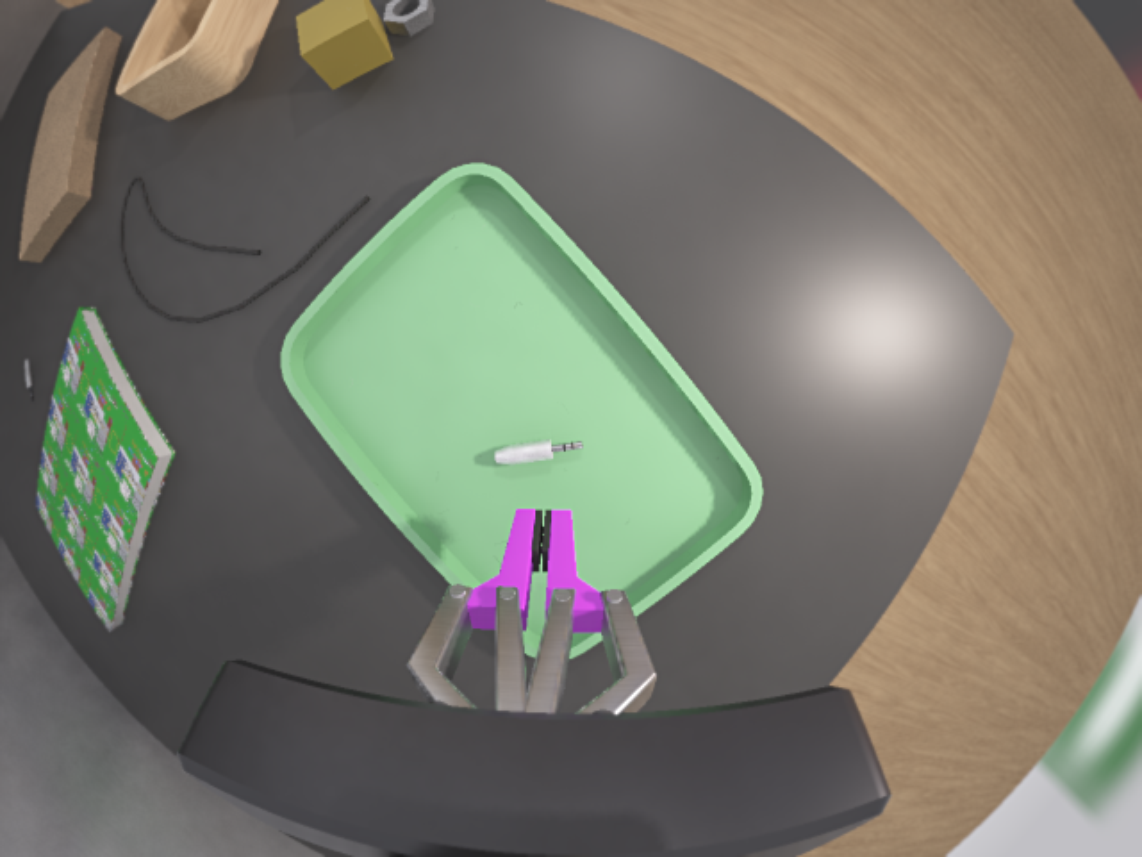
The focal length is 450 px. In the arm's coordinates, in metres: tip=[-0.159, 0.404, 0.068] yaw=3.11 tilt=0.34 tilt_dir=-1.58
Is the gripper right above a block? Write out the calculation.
Block: pixel (343, 40)
Where the gripper would land: (549, 493)
Error right in the image ≈ -0.108 m
Error up in the image ≈ 0.231 m
Image right, in the arm's axes = (cos(yaw), sin(yaw)) = (cos(3.11), sin(3.11)) = (-1.000, 0.032)
Image up, in the arm's axes = (-sin(yaw), cos(yaw)) = (-0.032, -1.000)
Move = error right · image right + error up · image up = -0.108 · (-1.000, 0.032) + 0.231 · (-0.032, -1.000) = (0.101, -0.234) m
Goal = tip + move = (-0.159, 0.404) + (0.101, -0.234) = (-0.058, 0.170) m
Length of the move = √(0.101² + (-0.234)²) = 0.255 m
Lined up (within 0.02 m)? 0.255 ≥ 0.02, so no
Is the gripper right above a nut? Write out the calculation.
Nut: pixel (413, 20)
Where the gripper would land: (549, 493)
Error right in the image ≈ -0.081 m
Error up in the image ≈ 0.257 m
Image right, in the arm's axes = (cos(yaw), sin(yaw)) = (cos(3.11), sin(3.11)) = (-1.000, 0.032)
Image up, in the arm's axes = (-sin(yaw), cos(yaw)) = (-0.032, -1.000)
Move = error right · image right + error up · image up = -0.081 · (-1.000, 0.032) + 0.257 · (-0.032, -1.000) = (0.073, -0.260) m
Goal = tip + move = (-0.159, 0.404) + (0.073, -0.260) = (-0.086, 0.144) m
Length of the move = √(0.073² + (-0.260)²) = 0.270 m
Lined up (within 0.02 m)? 0.270 ≥ 0.02, so no
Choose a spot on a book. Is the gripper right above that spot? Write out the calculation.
Book: pixel (100, 468)
Where the gripper would land: (549, 493)
Error right in the image ≈ -0.331 m
Error up in the image ≈ -0.002 m
Image right, in the arm's axes = (cos(yaw), sin(yaw)) = (cos(3.11), sin(3.11)) = (-1.000, 0.032)
Image up, in the arm's axes = (-sin(yaw), cos(yaw)) = (-0.032, -1.000)
Move = error right · image right + error up · image up = -0.331 · (-1.000, 0.032) + (-0.002) · (-0.032, -1.000) = (0.331, -0.009) m
Goal = tip + move = (-0.159, 0.404) + (0.331, -0.009) = (0.172, 0.395) m
Length of the move = √(0.331² + (-0.009)²) = 0.331 m
Lined up (within 0.02 m)? 0.331 ≥ 0.02, so no
